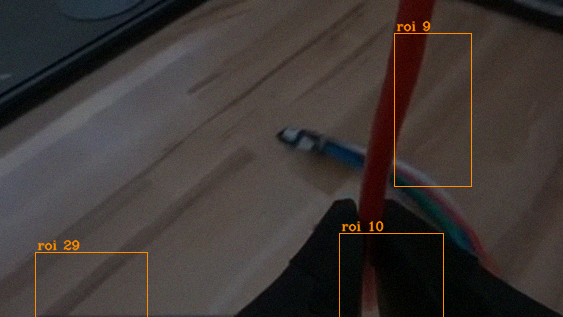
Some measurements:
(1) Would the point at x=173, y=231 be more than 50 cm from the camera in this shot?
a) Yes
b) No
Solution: b
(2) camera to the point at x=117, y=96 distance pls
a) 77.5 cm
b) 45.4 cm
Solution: b
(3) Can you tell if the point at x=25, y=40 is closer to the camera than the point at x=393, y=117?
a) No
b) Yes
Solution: a
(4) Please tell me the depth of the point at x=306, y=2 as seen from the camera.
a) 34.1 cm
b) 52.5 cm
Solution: b
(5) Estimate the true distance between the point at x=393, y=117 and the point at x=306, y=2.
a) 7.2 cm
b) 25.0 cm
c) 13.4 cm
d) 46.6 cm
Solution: d
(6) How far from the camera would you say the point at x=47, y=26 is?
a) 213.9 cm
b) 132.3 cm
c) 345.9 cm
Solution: a
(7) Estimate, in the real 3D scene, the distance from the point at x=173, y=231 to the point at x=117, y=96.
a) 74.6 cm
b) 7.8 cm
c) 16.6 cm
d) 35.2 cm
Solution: c
